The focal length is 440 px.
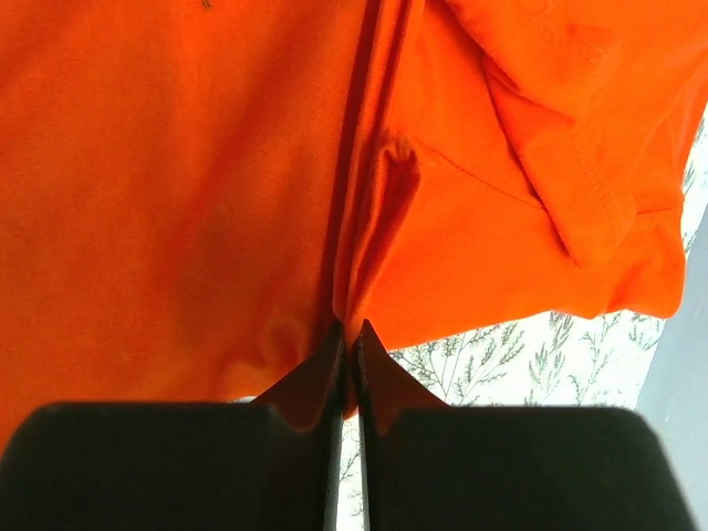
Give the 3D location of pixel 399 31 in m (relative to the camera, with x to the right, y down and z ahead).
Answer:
(0.015, -0.076, 0.138)

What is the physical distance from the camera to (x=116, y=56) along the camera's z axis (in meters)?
0.108

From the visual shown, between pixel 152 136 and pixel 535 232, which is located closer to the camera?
pixel 152 136

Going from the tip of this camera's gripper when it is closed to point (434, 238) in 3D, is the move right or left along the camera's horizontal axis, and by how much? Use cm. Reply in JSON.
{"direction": "right", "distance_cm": 3.5}

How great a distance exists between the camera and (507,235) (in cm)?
19.8

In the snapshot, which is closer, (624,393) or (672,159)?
(672,159)

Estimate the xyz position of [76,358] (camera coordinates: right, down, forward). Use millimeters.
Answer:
(-81, 26, 125)

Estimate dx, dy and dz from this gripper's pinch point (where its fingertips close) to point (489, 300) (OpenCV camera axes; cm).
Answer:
(6.7, -0.4, 6.3)

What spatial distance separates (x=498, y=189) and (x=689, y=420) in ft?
1.067

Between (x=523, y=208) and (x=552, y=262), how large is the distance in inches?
1.60

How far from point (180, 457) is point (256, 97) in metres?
0.117

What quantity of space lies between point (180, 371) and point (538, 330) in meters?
0.202

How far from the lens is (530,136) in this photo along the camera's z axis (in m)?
0.178

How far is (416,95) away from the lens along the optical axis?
15.1 centimetres

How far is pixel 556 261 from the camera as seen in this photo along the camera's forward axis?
0.222 meters

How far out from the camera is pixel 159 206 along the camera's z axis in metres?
0.124

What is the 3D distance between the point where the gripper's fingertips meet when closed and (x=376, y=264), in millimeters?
23

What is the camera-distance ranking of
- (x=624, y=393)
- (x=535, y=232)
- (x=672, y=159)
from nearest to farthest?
(x=535, y=232) < (x=672, y=159) < (x=624, y=393)

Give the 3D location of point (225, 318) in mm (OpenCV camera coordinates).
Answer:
(-43, 16, 144)

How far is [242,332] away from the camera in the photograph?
148 mm

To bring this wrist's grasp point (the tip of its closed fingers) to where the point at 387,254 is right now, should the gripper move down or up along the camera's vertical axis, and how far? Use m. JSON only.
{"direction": "up", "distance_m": 0.025}

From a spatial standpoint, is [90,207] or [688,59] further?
[688,59]

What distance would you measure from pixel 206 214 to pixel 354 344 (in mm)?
60

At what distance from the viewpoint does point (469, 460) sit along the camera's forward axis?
0.031 metres

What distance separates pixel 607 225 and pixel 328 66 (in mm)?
161

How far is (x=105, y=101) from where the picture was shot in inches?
4.32

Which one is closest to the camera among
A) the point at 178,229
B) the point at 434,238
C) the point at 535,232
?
the point at 178,229
